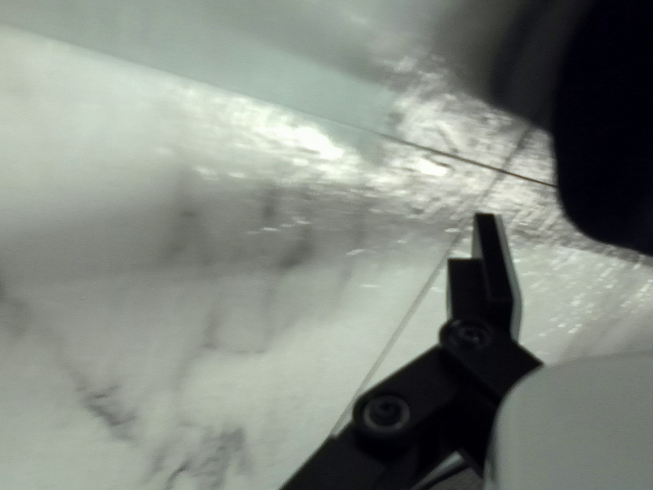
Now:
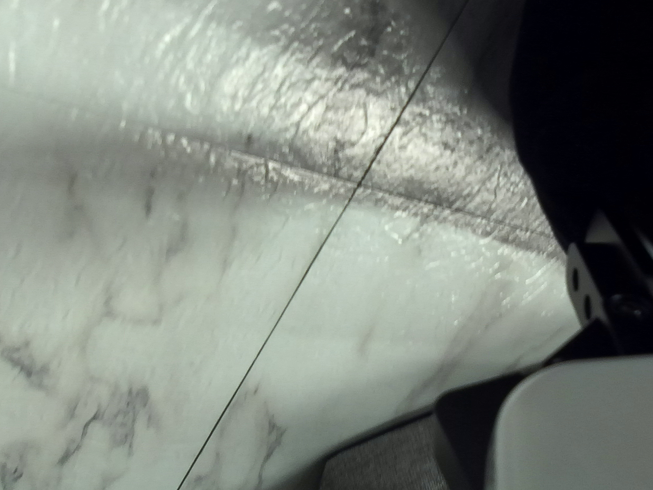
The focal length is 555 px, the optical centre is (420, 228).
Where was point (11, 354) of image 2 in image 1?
[94, 402]
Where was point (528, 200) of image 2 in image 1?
out of view
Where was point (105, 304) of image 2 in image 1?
[205, 334]
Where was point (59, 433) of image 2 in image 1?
[142, 489]
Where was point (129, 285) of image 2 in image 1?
[235, 308]
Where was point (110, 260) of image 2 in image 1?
[218, 279]
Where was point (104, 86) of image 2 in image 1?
[232, 49]
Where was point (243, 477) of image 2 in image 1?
out of view
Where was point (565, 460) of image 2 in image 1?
on the gripper
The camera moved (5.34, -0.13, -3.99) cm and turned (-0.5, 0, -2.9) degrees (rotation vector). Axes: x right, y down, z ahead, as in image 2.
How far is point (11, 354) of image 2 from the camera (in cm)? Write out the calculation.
Same point in image 1: (94, 402)
Lens distortion: small
With the camera's turn undone = (94, 402) rotated by (0.5, 0, 2.9) degrees = (87, 380)
Shift in x = 87 − 11 = 76 px
Pixels from centre = 87 − 420 = -333 px
Depth = (focal length × move right − pixels from centre × move ahead) / shift = (555 × 5.34 − (-333) × (-3.99)) / 76 = (2963.7 − 1328.67) / 76 = 1635.03 / 76 = 21.5 cm
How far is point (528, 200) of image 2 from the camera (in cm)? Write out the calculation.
Same point in image 1: out of view, so can't triangulate
Estimated depth ≈ 27.6 cm
